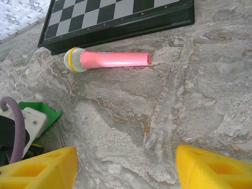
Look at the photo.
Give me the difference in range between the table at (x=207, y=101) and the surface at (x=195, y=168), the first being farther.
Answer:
158 mm
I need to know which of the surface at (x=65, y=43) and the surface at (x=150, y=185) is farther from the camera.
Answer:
The surface at (x=65, y=43)
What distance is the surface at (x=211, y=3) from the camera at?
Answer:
268 mm
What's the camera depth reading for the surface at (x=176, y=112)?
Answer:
242 mm
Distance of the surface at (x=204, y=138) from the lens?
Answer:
216 mm
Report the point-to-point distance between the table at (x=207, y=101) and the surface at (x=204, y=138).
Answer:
52 mm
